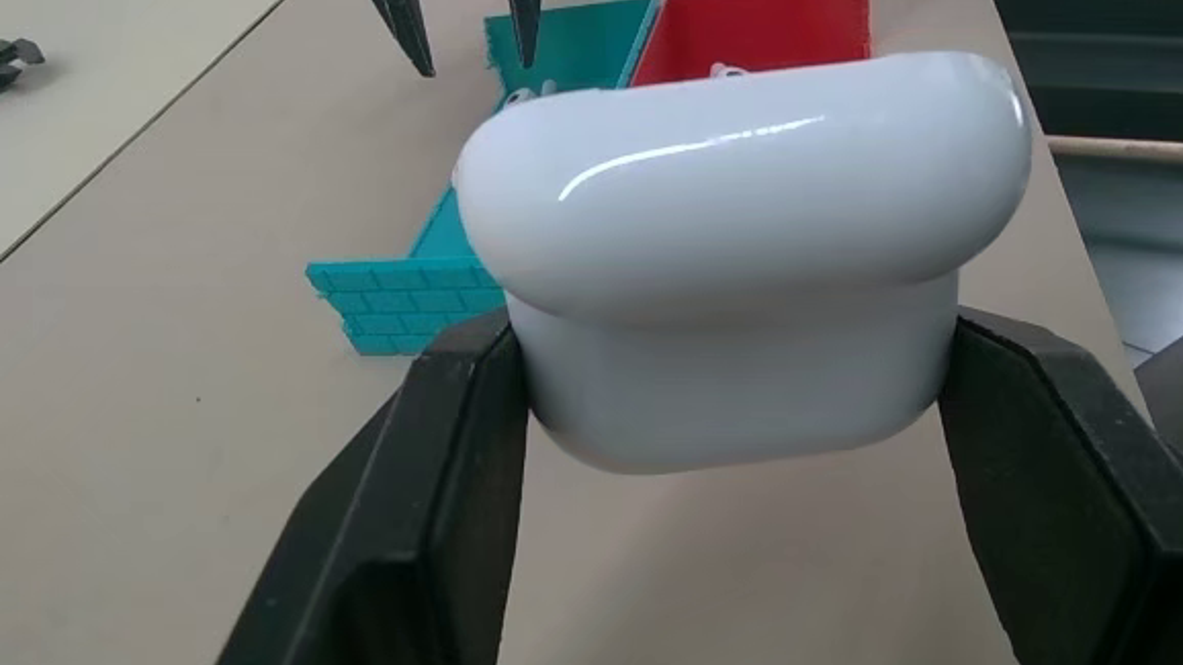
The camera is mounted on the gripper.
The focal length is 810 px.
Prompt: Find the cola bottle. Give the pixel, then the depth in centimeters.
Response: Not visible

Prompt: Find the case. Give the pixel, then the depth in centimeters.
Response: (737, 277), 7.0 cm

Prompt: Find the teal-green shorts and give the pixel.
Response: No teal-green shorts in view

